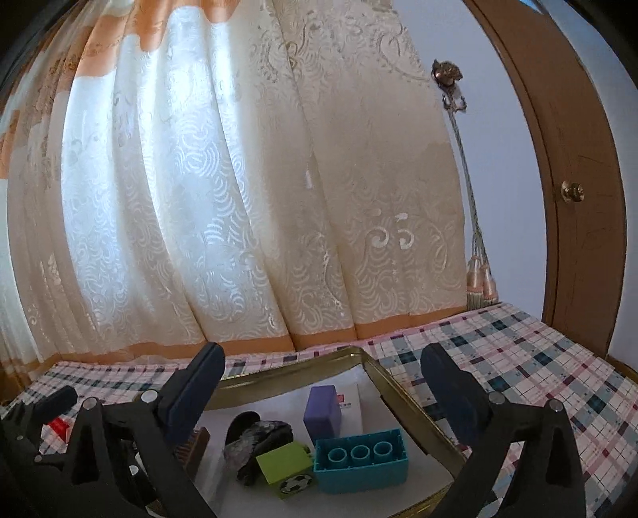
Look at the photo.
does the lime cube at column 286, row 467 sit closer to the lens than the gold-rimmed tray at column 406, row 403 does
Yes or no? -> Yes.
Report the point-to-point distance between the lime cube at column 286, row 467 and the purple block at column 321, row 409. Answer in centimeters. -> Approximately 5.6 cm.
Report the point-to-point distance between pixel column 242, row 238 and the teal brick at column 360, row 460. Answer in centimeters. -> Approximately 29.7 cm.
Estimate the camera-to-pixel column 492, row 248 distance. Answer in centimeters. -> Approximately 40.8 cm.
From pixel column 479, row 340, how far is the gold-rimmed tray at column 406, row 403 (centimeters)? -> Approximately 19.0 cm.
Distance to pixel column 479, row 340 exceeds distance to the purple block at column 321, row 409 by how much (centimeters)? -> Approximately 13.3 cm.
